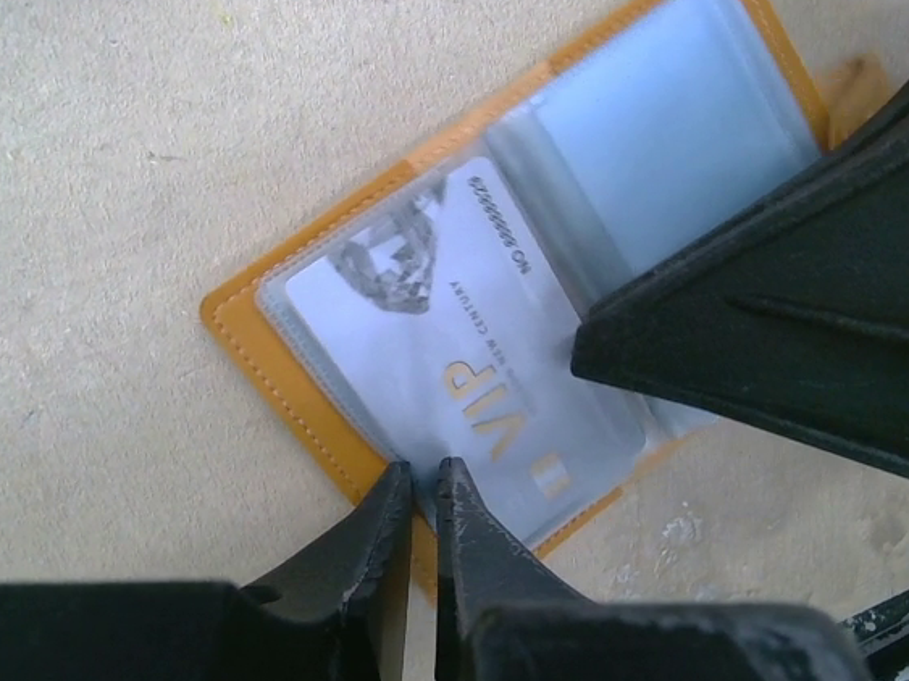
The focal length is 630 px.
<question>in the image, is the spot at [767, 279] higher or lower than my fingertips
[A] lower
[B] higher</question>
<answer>B</answer>
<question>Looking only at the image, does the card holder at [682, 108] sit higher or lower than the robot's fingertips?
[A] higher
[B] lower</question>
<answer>A</answer>
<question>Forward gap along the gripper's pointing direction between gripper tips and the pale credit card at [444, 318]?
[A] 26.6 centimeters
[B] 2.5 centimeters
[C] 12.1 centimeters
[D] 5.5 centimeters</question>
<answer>B</answer>
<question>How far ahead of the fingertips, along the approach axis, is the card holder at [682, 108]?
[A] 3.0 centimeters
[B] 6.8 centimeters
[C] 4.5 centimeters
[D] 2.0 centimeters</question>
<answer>B</answer>
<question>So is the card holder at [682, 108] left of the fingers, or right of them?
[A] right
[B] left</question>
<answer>A</answer>
